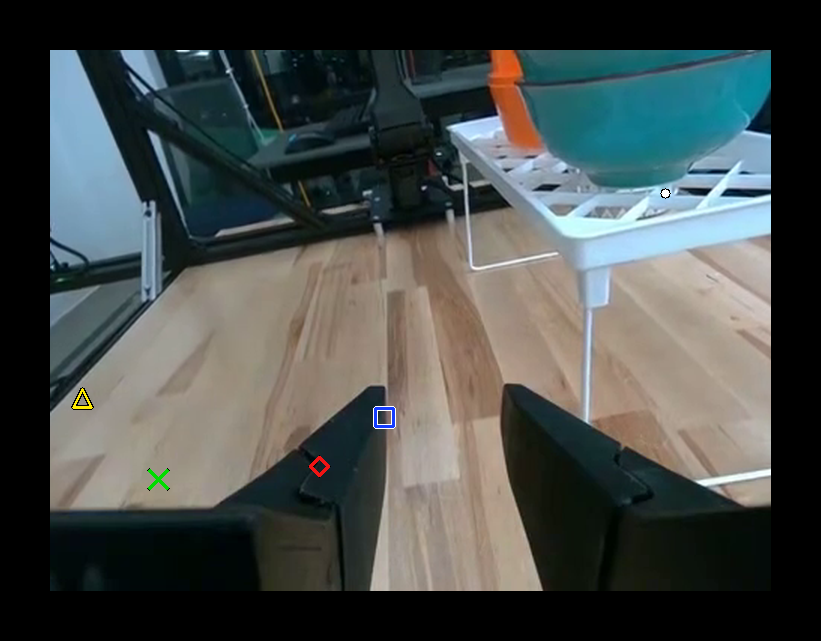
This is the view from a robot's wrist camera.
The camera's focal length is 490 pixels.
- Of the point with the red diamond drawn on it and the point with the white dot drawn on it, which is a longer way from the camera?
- the point with the white dot drawn on it
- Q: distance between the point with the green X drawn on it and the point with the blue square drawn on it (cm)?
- 31.0 centimeters
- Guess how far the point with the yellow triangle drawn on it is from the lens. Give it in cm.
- 45.4 centimeters
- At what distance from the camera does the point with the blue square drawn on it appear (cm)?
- 9.6 centimeters
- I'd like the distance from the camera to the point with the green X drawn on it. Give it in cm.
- 33.6 centimeters
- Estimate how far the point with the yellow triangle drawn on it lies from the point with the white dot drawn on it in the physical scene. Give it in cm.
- 50.6 centimeters
